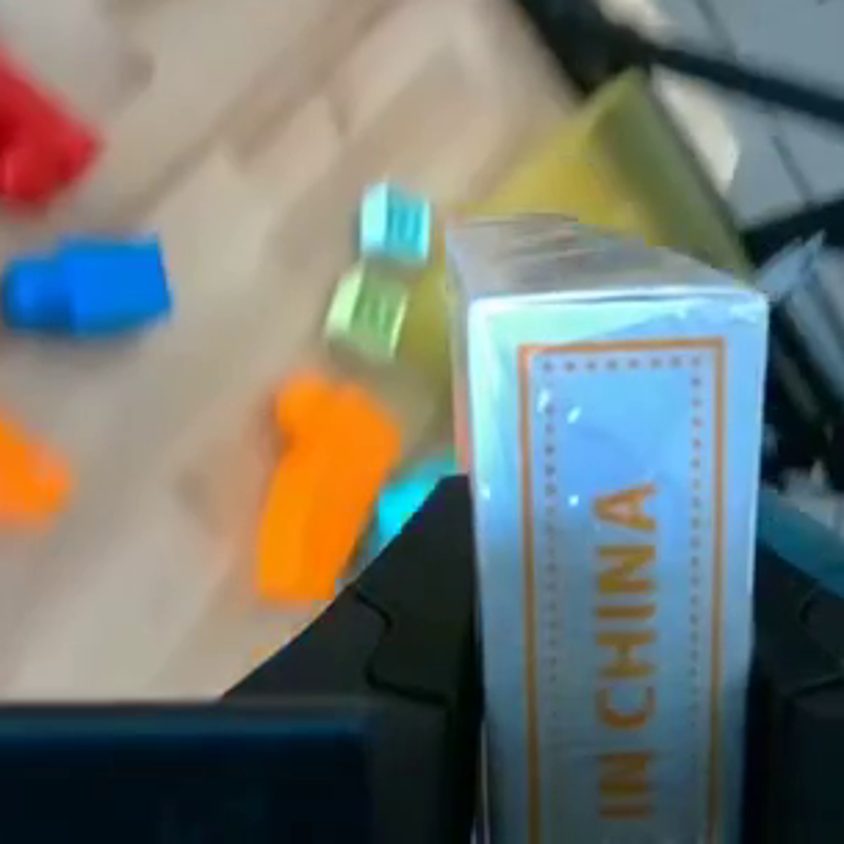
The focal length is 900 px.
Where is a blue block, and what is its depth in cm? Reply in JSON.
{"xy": [84, 291], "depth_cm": 34.1}
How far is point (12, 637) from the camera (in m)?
0.327
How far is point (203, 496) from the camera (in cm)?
39.2
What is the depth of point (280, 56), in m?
0.473
